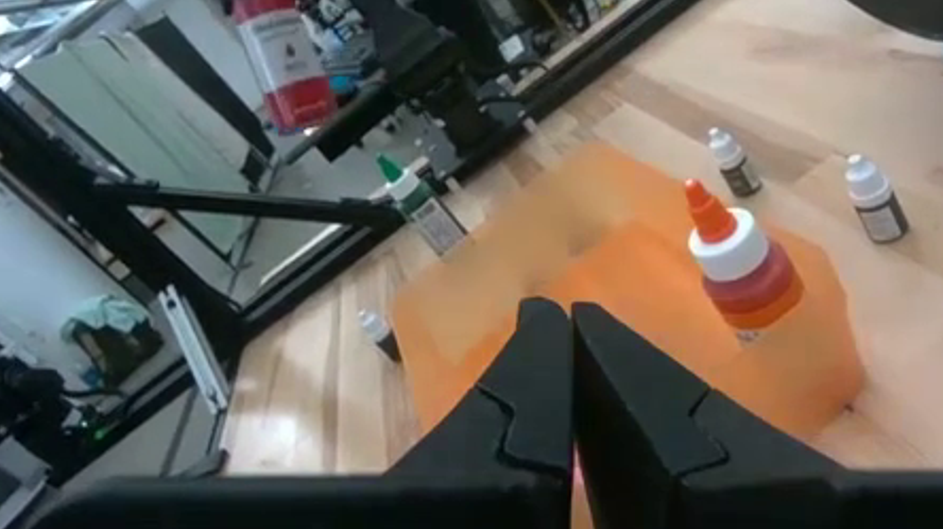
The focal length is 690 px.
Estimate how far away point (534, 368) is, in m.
0.080
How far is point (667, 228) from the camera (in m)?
0.466
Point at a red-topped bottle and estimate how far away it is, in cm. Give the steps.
Pixel: (294, 79)
Edges: (238, 24), (294, 3)
Span in the image = sqrt((294 - 238)^2 + (24 - 3)^2) = 60 px
Physical span: about 3.0 cm
Depth = focal length * physical span / span in the image = 690 * 3.0 / 60 = 34.5 cm
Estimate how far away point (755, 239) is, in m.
0.259
